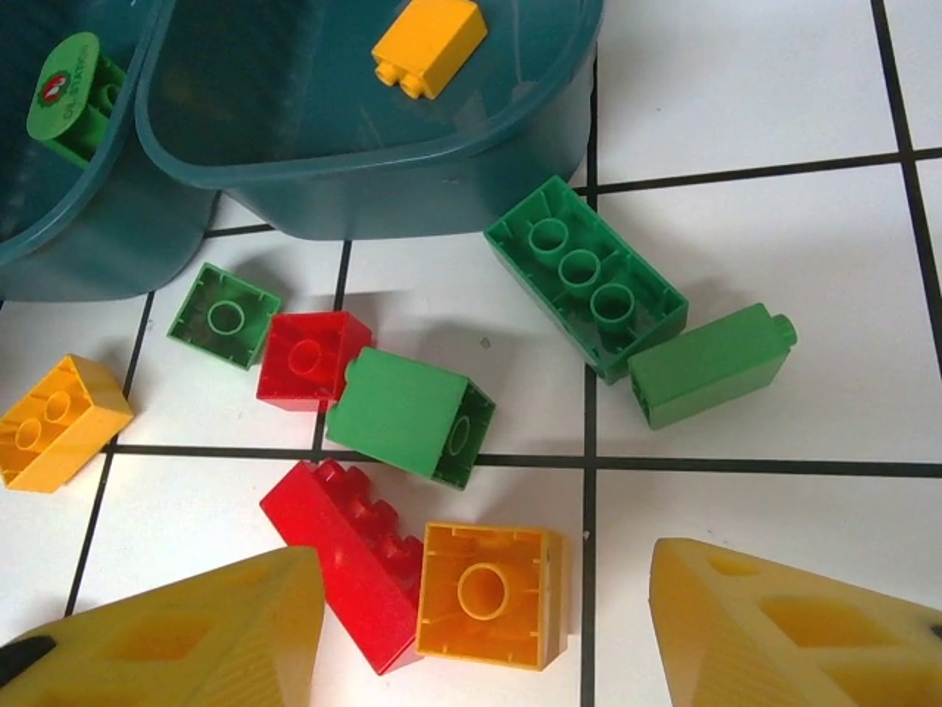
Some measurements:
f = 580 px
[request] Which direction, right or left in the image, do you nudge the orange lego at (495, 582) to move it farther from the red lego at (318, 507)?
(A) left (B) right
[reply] (B) right
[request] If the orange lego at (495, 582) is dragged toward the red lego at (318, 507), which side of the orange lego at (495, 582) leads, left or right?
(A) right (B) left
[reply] (B) left
